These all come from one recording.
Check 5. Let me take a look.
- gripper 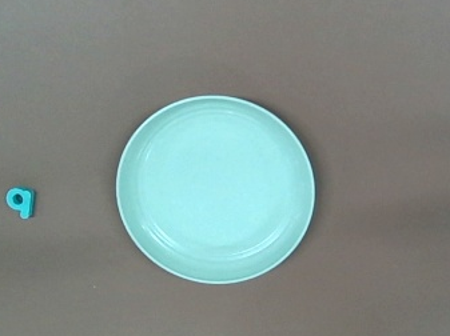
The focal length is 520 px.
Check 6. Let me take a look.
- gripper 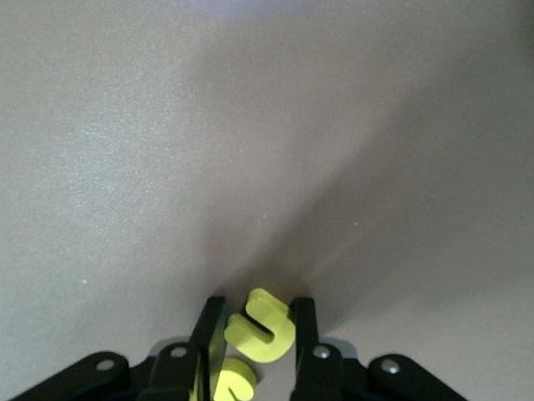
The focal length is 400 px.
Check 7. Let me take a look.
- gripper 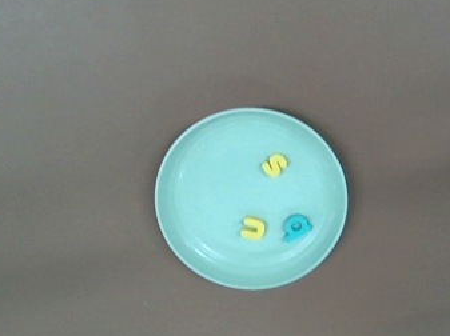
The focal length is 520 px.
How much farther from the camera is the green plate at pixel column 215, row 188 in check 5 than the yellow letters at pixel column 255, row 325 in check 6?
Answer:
38.3 centimetres
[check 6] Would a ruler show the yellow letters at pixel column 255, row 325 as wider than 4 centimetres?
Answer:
no
